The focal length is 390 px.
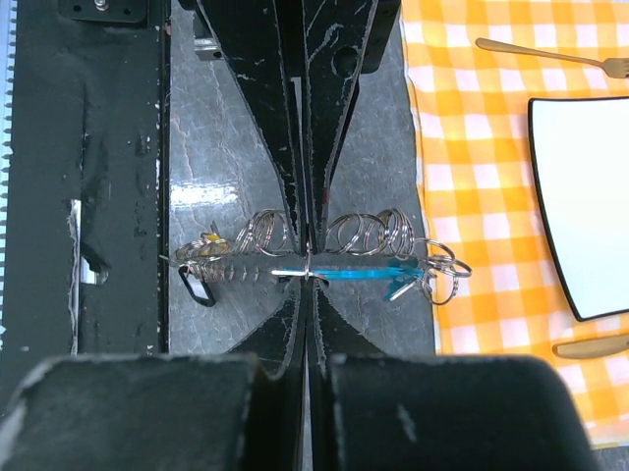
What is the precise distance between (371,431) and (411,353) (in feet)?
1.07

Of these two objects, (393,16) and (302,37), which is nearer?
(302,37)

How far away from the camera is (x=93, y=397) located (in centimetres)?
3.3

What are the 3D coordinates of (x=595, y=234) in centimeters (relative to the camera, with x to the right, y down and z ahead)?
(27.1, -0.2, 36.5)

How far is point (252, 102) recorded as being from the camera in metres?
0.12

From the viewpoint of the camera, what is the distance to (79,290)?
0.977 feet

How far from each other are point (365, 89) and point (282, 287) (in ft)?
0.67

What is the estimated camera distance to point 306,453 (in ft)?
0.29

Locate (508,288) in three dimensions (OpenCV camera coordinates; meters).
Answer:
(0.182, 0.049, 0.354)

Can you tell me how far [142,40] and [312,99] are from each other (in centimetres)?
29.9

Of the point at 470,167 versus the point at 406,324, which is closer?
the point at 406,324

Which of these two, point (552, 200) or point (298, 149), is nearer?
point (298, 149)

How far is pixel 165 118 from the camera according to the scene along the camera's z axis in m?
0.33

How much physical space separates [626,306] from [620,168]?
13.7cm

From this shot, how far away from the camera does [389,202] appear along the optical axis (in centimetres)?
35.4

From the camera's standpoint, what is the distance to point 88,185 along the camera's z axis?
312 mm

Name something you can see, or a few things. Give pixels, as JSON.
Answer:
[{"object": "turquoise tag", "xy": [374, 272]}, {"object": "keyring", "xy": [308, 263]}]

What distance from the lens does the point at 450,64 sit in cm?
38.2
